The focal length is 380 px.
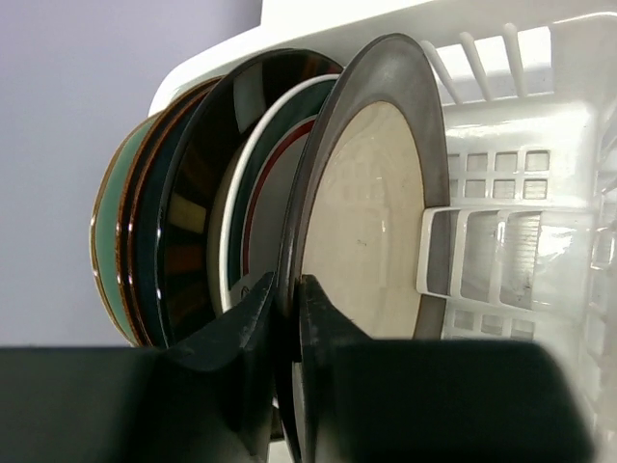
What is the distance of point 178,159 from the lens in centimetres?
15.4

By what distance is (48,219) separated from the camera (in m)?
0.315

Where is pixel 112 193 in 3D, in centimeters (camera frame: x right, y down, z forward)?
(-10.5, -2.4, 20.5)

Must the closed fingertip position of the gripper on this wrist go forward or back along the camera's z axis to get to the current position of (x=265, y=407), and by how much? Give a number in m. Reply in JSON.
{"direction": "back", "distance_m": 0.044}

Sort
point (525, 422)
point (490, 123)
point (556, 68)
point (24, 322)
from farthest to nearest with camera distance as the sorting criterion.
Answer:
point (24, 322)
point (490, 123)
point (556, 68)
point (525, 422)

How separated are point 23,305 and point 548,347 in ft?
1.310

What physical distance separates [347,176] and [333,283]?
49 mm

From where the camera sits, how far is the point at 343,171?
0.165m

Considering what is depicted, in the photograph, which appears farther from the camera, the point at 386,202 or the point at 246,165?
the point at 386,202

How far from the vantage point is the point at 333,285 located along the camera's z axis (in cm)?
17.3

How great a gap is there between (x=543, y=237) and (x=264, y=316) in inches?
7.78

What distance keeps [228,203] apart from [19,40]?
264 mm

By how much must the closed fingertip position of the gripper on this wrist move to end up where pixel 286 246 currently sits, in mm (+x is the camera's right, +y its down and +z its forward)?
(0, -14, -38)

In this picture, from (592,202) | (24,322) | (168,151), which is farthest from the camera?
(24,322)

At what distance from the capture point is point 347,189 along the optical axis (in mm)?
171

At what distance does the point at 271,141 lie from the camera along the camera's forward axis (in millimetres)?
173

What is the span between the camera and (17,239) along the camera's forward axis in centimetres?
29.8

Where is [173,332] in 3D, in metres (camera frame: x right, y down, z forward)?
(-0.057, 0.041, 0.162)

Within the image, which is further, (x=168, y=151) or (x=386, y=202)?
(x=386, y=202)

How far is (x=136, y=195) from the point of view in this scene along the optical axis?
0.180m

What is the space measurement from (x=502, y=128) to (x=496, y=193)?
0.154 ft

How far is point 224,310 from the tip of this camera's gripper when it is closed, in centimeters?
3.3

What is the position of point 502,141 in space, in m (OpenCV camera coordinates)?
(0.145, -0.070, 0.273)

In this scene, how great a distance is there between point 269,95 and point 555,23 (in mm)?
138

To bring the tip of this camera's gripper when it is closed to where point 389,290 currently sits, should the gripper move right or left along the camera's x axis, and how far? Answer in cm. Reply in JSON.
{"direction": "right", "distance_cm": 5.8}

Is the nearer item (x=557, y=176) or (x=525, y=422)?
(x=525, y=422)

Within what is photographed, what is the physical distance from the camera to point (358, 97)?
14.9 centimetres
